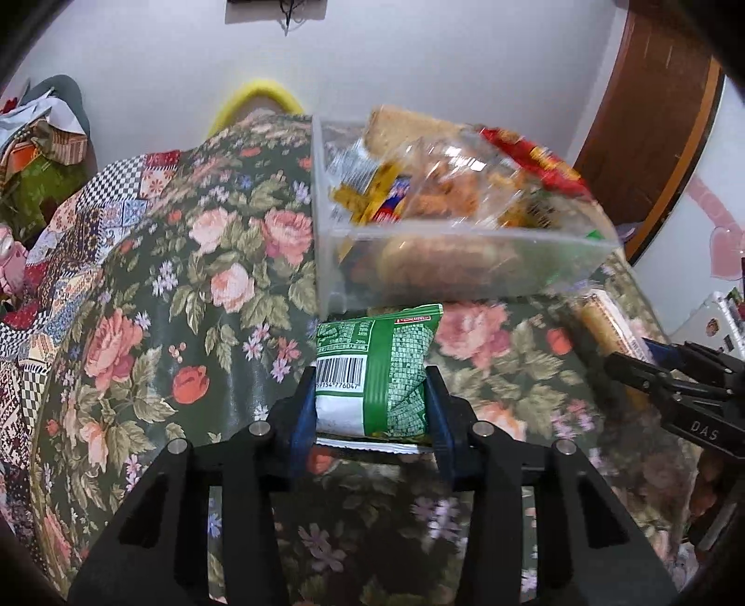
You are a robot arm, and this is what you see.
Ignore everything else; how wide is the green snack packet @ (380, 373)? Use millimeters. 44mm
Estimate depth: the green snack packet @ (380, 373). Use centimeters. 10.6cm
